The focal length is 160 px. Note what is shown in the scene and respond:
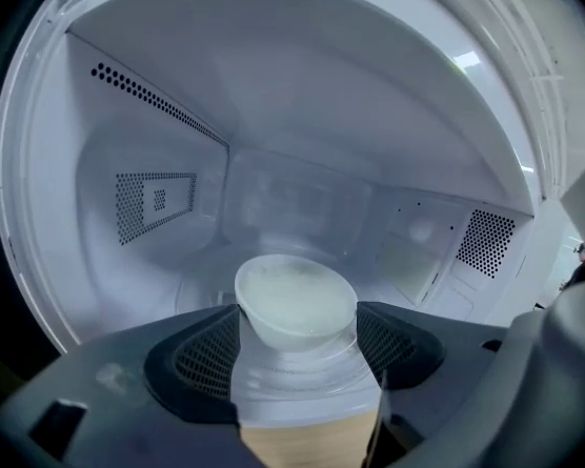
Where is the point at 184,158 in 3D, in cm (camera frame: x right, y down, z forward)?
(-11.4, -7.9, 13.9)

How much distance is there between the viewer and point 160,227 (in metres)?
0.132

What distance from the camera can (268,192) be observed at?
0.275 metres

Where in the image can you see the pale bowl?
(297, 298)

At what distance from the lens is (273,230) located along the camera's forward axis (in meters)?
0.296

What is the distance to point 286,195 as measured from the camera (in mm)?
281

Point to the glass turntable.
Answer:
(295, 385)

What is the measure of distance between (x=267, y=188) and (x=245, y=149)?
0.077 meters

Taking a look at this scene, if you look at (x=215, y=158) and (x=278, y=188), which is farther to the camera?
(x=278, y=188)

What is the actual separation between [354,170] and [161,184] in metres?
0.275

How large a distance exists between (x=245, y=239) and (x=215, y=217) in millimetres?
67

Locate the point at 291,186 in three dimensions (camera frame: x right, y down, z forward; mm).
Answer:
(-1, -85, 278)

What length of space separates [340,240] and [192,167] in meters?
0.286

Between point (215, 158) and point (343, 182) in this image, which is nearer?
point (215, 158)

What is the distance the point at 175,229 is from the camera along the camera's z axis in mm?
158

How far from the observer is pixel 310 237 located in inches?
12.37

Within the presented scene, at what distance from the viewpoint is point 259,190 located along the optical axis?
0.271 meters

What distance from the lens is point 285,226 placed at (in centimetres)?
29.9

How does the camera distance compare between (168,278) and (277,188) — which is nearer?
(168,278)
